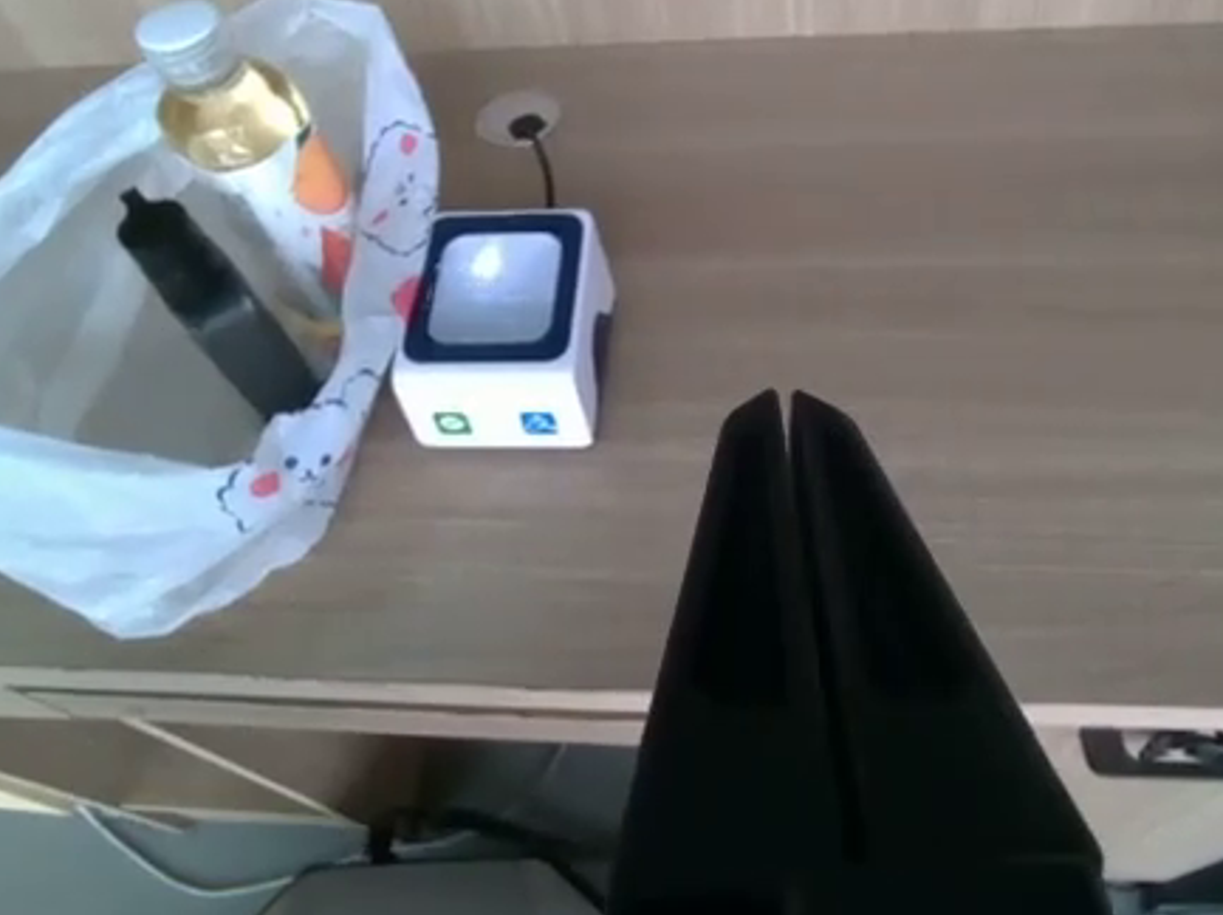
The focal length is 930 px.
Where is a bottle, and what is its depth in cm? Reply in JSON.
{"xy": [233, 108], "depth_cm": 42.4}
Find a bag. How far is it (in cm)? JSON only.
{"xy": [80, 391], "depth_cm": 50.7}
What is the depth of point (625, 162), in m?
0.596
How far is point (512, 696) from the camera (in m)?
0.421
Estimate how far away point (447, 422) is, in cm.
47.0
